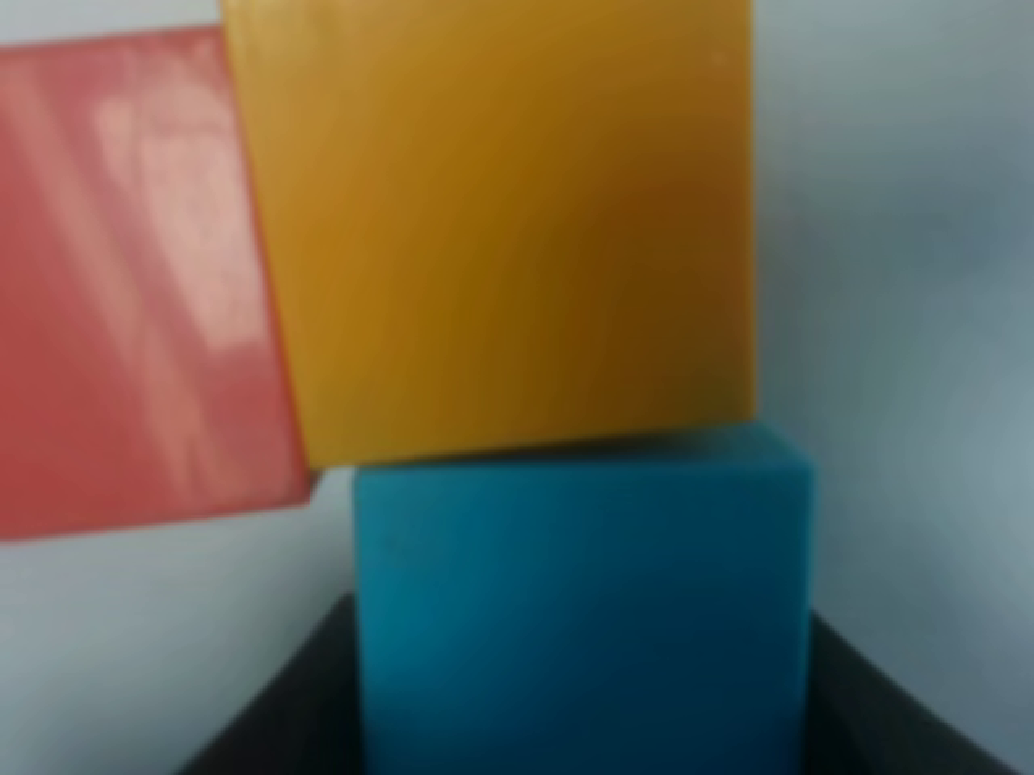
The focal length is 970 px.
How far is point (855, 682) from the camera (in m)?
0.09
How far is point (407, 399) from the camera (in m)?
0.09
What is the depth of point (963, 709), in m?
0.11
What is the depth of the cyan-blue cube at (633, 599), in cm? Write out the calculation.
True size ≈ 4.2 cm
Endpoints: (357, 599), (807, 599)
Size in pixels = 807 - 357 = 450 px
Distance = focal length × true size / size in pixels = 970 × 4.2 / 450 = 9.1 cm
